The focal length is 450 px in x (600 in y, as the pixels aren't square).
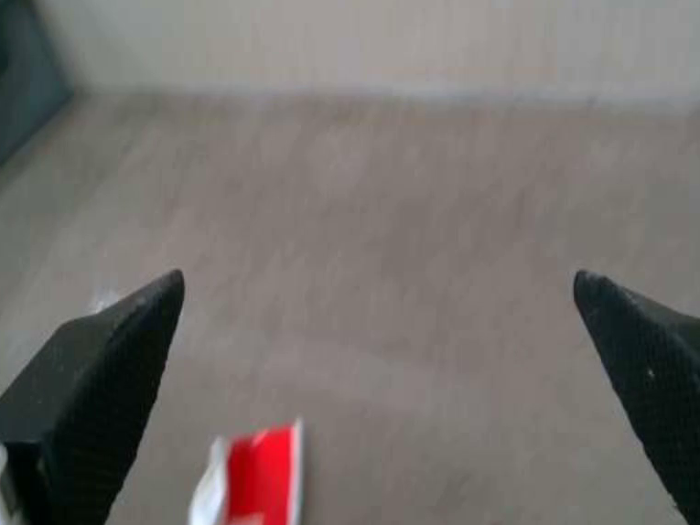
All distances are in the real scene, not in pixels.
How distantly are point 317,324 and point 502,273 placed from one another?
194 millimetres

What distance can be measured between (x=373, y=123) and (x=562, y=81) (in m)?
0.276

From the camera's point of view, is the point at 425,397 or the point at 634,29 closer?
the point at 425,397

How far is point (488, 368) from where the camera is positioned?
400 mm

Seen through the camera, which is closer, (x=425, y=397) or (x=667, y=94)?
(x=425, y=397)

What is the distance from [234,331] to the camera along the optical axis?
0.469m

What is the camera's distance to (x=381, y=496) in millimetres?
348

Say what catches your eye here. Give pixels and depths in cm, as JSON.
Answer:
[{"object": "packet", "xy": [252, 498], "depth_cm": 36.1}]

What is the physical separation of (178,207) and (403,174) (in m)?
0.310

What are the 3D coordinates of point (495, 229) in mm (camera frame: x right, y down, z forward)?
(160, -27, 497)

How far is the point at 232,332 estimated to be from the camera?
1.541 ft

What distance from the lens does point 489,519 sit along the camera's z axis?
327 millimetres

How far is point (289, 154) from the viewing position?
0.649 m

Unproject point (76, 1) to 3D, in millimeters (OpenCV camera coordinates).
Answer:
(-510, -365, 818)

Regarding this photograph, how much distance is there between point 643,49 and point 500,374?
0.442m

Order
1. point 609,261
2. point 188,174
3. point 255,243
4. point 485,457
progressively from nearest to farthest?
point 485,457, point 609,261, point 255,243, point 188,174

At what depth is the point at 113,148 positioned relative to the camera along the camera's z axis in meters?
0.742

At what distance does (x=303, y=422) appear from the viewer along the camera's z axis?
39.6cm
